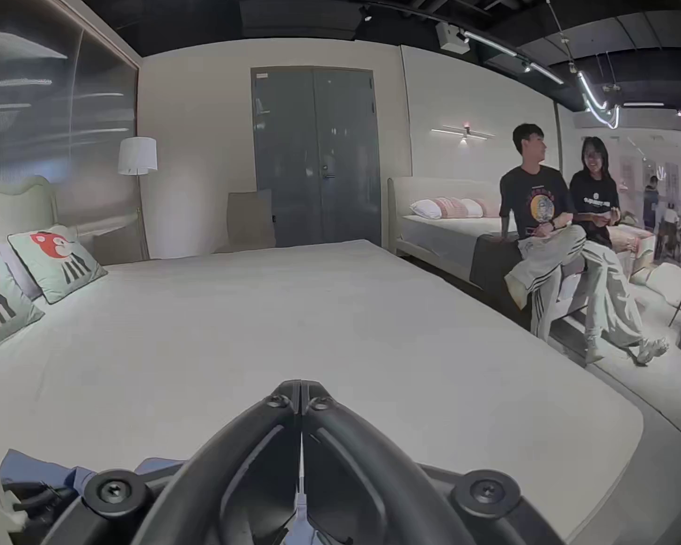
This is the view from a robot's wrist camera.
The spot at pixel (382, 346) sits 0.49 metres from the camera.
The spot at pixel (449, 60) sits 2.78 metres from the camera.
The spot at pixel (393, 96) sits 2.79 metres from the camera.
The spot at pixel (206, 356) sits 0.45 metres from the camera.
The spot at pixel (157, 133) sits 2.20 metres from the camera.
The spot at pixel (493, 165) sits 3.37 metres from the camera.
